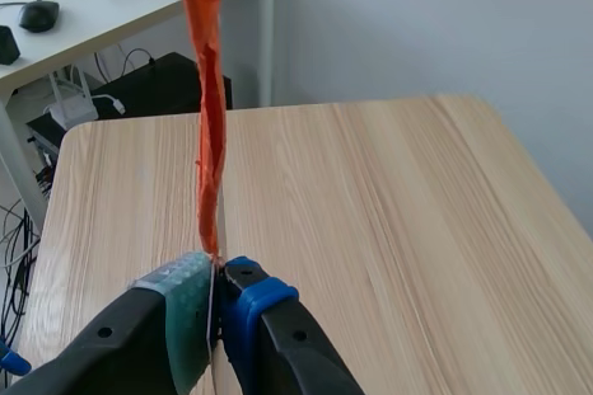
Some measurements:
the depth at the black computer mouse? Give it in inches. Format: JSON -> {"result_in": 33.6}
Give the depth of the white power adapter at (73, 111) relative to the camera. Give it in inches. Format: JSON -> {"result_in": 44.8}
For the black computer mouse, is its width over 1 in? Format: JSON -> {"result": true}
